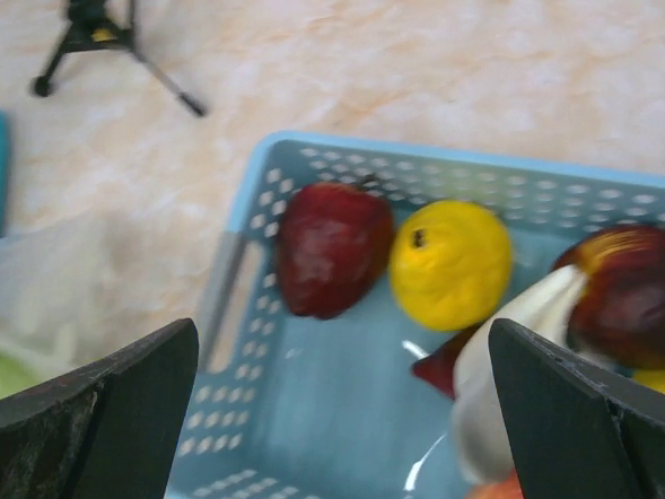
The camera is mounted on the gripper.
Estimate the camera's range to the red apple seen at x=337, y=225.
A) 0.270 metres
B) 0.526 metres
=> A
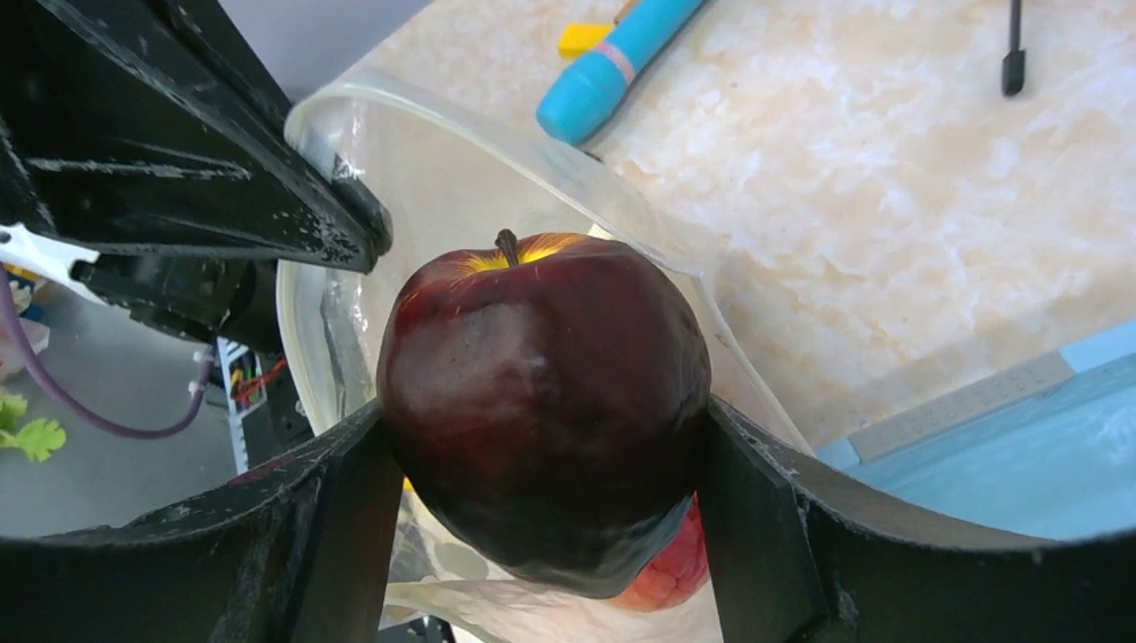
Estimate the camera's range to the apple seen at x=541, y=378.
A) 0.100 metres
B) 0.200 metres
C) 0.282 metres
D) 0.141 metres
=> A
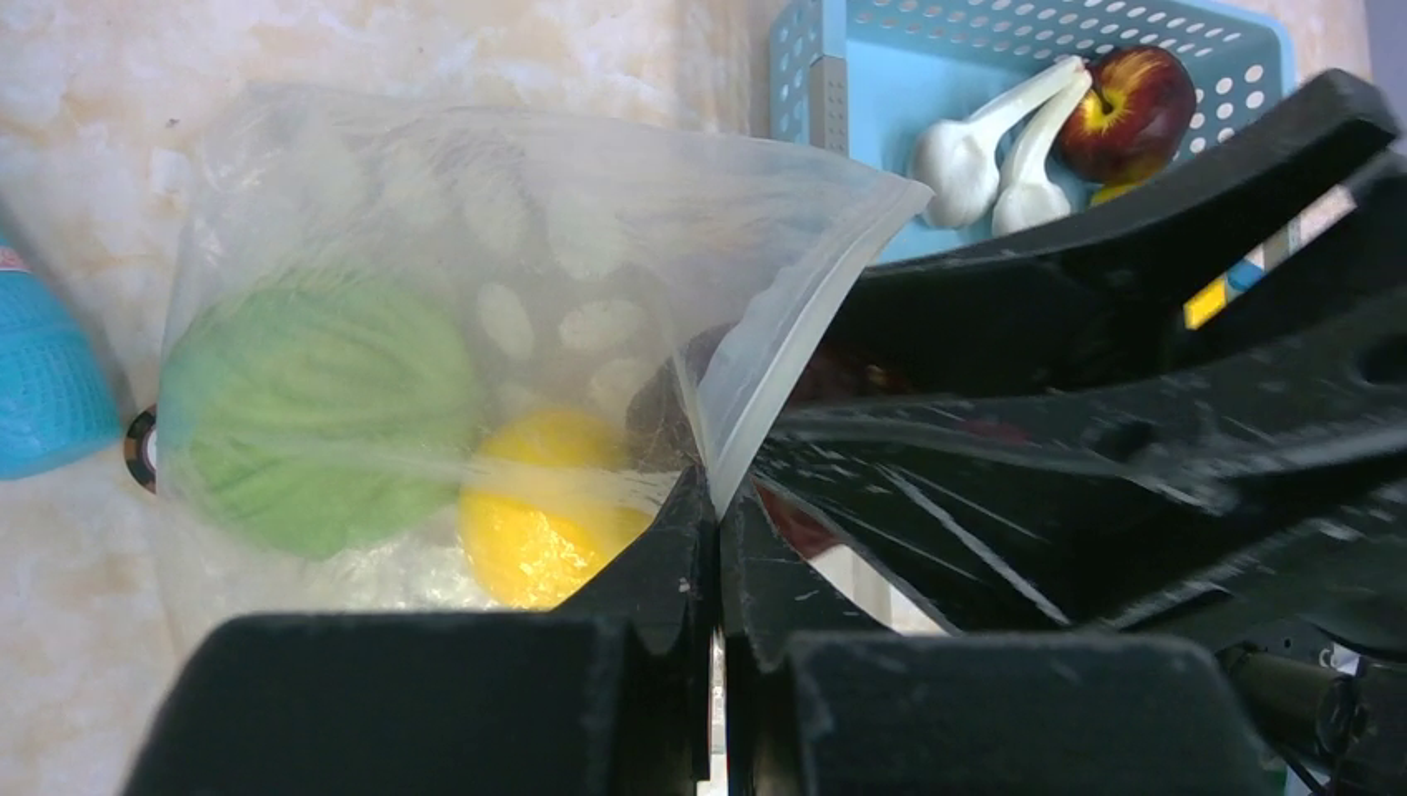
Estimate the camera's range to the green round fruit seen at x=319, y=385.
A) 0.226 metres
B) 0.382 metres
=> A
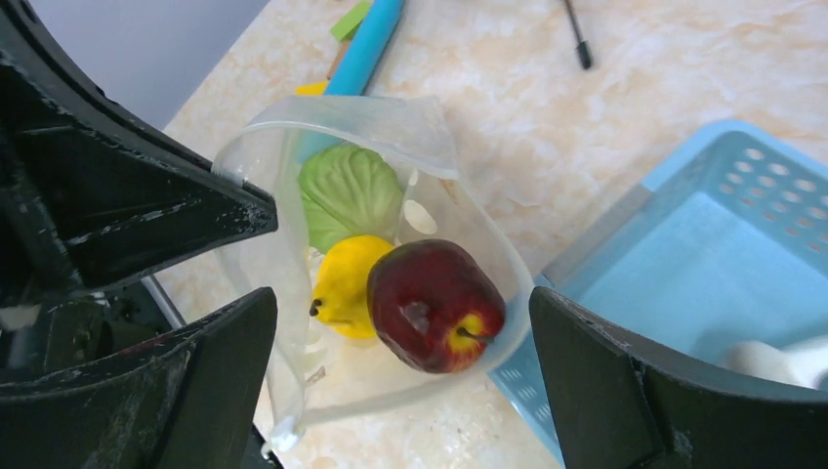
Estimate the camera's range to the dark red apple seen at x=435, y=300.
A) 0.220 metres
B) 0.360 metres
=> A
